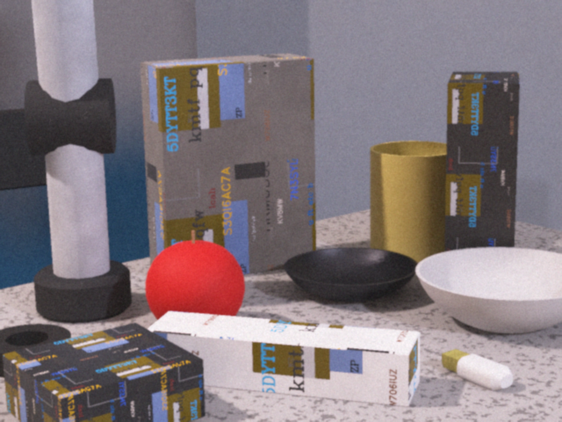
1. Compute the depth of the mug at 407,198 in camera coordinates. Use centimeters.
103.1
2. In this picture, how far from the camera is the spot at 513,47, in centimeters?
394.8
3. Which is the far one, the box at 299,357 or the bowl at 496,281?
bowl
4. how far away is the box at 299,357 from the bowl at 496,281
Use centimeters.
26.9
5. Depth to the spot at 114,128, please. Use centimeters.
90.1
